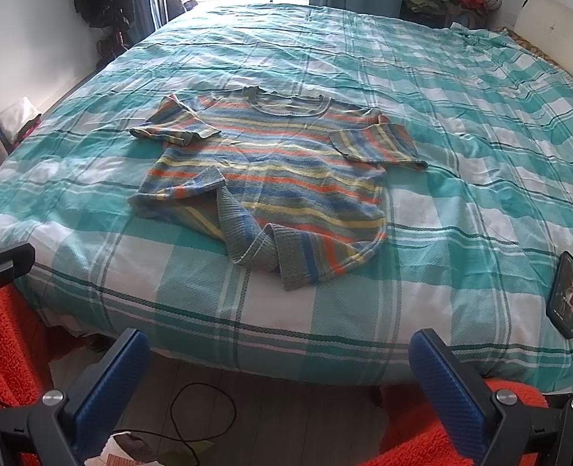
What's the camera depth reading for the point at <475, 96> (mm)? Reply in plain English. Looking through the camera, the point at <475, 96> is about 754 mm away.
what is distance between the point at <410, 60> and the point at <419, 446>
In mm, please. Reply in plain English. The direct distance between the point at <410, 60> and the point at <419, 446> works out to 1125 mm.
Can you measure the point at <267, 314> to the point at <119, 38> (mm)? Reply in plain English. The real-world distance between the point at <267, 314> and the point at <119, 38> is approximately 2760 mm.
Does the point at <267, 314> lie farther from the camera than the point at <410, 60>? True or false? False
Please tell me the depth of the point at <419, 446> as seen from the camera. In mm, please. Reply in plain English. The camera's distance to the point at <419, 446> comes out to 203 mm.
Please report the distance between the lens and the point at <165, 121>. In mm, please. Reply in plain English. The camera is separated from the point at <165, 121> by 542 mm.
farther from camera: the point at <522, 272> than the point at <119, 38>? True or false? False
